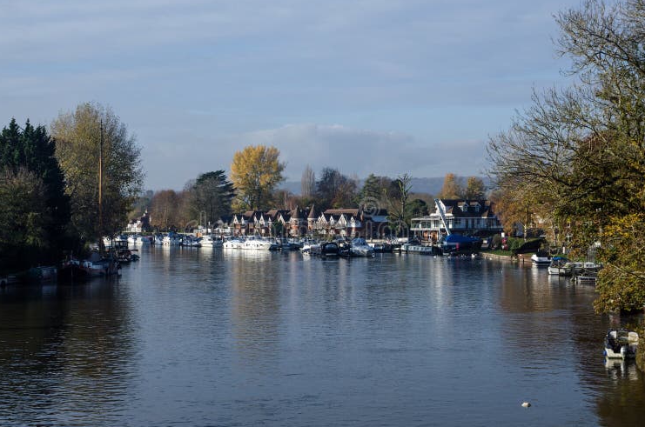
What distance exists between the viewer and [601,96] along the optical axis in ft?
87.6

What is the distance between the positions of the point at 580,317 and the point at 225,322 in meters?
20.3

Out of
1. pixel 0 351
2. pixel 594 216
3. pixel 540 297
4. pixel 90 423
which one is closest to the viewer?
pixel 90 423

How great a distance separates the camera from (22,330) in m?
40.8

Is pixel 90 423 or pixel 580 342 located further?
pixel 580 342

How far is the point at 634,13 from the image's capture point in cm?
2584

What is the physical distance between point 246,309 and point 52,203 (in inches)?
1252

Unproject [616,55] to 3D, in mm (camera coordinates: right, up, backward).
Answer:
(9810, 5282, -26217)

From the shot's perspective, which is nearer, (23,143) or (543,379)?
(543,379)

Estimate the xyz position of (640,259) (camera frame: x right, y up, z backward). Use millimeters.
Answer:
(10442, -1517, -25791)

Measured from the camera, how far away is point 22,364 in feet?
105

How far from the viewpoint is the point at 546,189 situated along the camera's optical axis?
28211 millimetres

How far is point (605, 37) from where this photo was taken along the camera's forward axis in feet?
86.1

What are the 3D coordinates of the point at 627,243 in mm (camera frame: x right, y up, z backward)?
(10305, -1002, -26545)

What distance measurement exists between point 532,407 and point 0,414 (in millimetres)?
16965

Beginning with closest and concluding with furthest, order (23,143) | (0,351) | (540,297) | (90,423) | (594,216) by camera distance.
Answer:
1. (90,423)
2. (594,216)
3. (0,351)
4. (540,297)
5. (23,143)

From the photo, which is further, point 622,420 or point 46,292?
point 46,292

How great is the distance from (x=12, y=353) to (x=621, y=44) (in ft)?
91.0

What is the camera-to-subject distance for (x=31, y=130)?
7911 centimetres

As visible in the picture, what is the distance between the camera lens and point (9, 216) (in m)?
63.7

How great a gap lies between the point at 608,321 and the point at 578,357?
1126 cm

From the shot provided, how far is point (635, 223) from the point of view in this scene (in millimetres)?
24357

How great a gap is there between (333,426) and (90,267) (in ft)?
188
